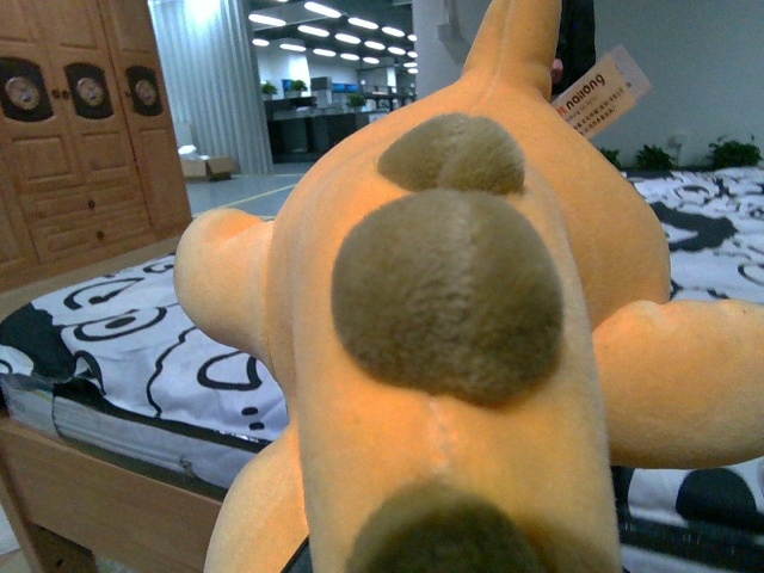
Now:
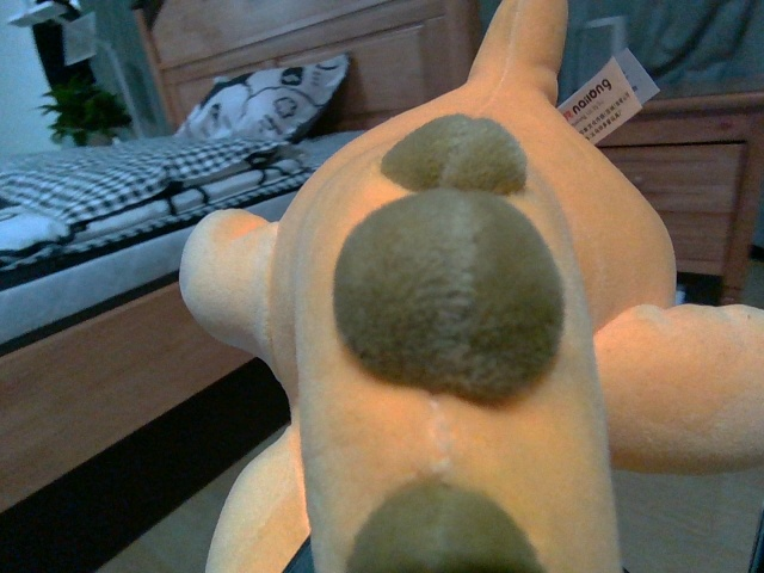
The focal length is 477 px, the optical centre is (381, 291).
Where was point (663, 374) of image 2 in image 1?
moved
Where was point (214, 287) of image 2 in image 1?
moved
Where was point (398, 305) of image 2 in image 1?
moved
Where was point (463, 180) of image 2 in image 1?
moved
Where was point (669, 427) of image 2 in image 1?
moved
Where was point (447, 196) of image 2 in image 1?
moved
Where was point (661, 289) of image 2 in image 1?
moved
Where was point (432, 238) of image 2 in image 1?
moved
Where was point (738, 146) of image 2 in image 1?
out of view
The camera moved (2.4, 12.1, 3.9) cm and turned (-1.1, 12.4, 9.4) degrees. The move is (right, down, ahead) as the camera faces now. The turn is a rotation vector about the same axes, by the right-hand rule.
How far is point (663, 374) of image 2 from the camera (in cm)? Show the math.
Match in image 1: it moved, so can't triangulate
Depth ~ 10.3 cm
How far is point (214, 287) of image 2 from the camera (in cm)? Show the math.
Match in image 1: it moved, so can't triangulate
Depth ~ 13.8 cm
